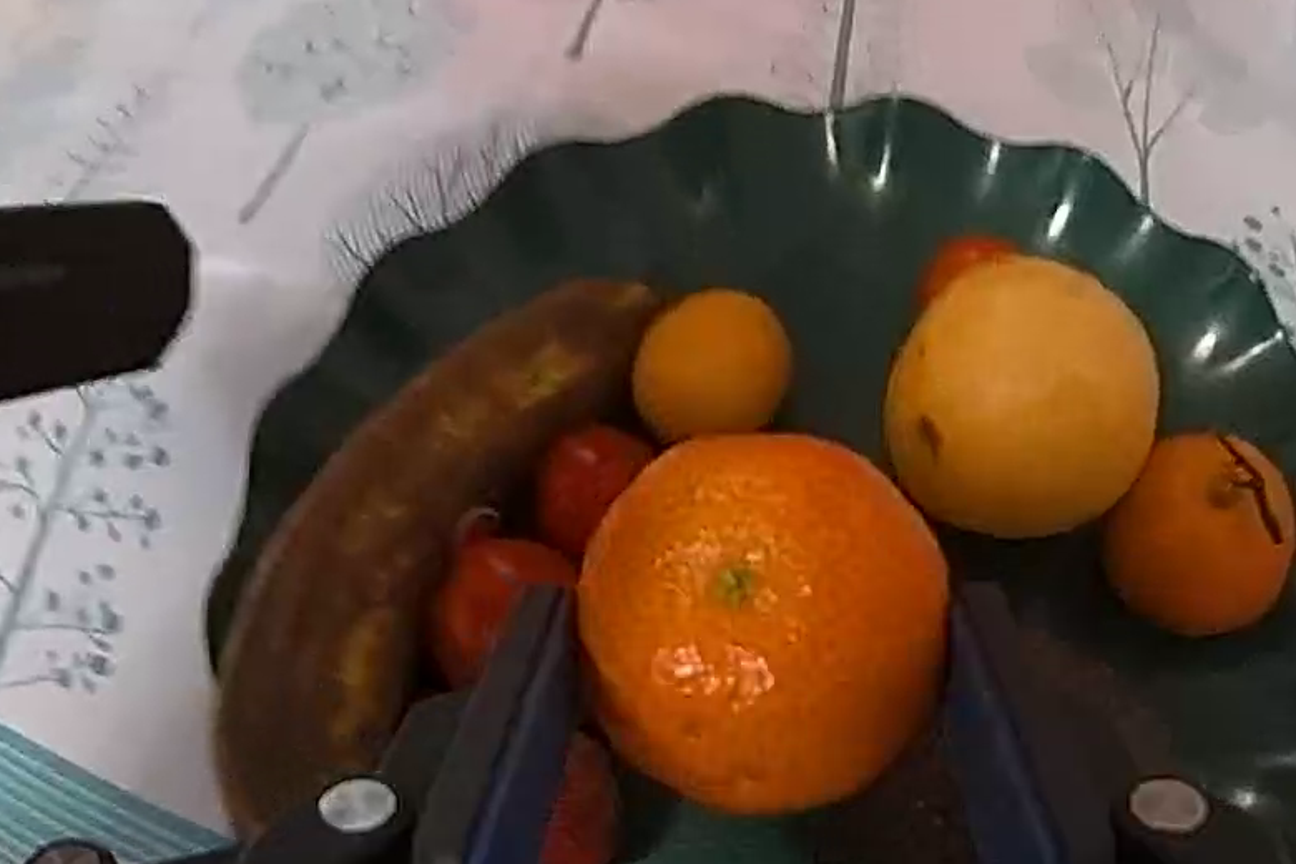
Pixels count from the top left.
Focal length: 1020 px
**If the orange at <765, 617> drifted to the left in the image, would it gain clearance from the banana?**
no

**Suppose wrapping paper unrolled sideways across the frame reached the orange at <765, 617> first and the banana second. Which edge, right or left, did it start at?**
right

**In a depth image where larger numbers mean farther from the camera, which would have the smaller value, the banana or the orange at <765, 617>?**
the orange

